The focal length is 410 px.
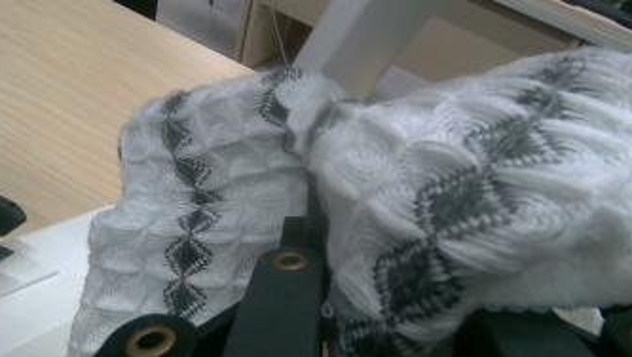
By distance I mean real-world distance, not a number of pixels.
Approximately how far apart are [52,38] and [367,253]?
53.2cm

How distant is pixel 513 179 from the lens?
0.060 metres

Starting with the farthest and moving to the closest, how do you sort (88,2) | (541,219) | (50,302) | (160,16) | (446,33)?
(160,16), (446,33), (88,2), (50,302), (541,219)

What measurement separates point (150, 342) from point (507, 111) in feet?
0.214

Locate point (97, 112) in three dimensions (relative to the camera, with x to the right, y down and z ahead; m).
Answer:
(-0.208, -0.062, 0.393)

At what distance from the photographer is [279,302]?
64mm

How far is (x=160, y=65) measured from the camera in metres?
0.490

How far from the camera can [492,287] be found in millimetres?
62

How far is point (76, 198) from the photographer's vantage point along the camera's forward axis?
31.2cm

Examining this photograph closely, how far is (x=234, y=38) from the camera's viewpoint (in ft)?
7.035

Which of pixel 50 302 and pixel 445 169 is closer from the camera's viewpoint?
pixel 445 169

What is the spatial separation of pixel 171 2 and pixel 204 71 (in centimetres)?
208.4

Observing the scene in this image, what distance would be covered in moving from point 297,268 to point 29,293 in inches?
9.12

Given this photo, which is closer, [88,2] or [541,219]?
[541,219]

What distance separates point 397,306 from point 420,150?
2.5 cm

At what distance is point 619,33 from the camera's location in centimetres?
125.7

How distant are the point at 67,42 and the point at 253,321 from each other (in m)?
0.524

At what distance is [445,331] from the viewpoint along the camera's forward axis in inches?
2.50

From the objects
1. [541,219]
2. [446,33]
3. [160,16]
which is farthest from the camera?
[160,16]

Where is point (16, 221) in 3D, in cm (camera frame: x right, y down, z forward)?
(-18.0, 2.6, 25.0)

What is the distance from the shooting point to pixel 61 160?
1.102 ft

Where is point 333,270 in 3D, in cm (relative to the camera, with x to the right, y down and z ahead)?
(0.3, 1.6, 7.4)

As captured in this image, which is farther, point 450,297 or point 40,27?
point 40,27
